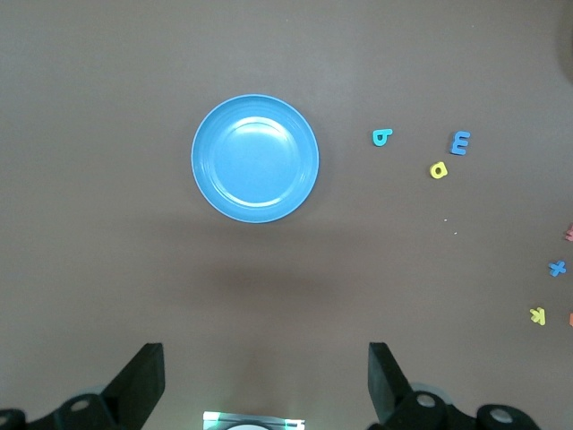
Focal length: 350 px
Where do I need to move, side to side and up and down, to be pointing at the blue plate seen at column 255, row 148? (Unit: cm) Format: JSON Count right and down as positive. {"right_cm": -4.4, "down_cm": -14.0}
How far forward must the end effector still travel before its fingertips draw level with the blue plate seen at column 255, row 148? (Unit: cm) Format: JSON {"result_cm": 40.1}
